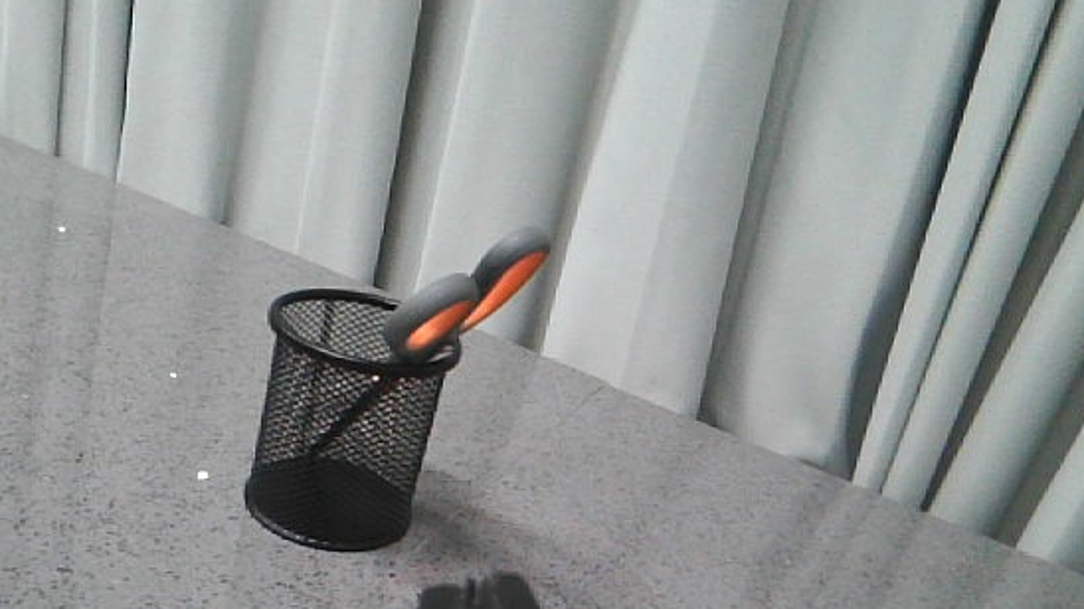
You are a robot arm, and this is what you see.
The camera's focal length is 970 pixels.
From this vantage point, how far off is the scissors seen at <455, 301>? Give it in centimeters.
roughly 37.5 cm
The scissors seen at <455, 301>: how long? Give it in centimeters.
roughly 7.7 cm
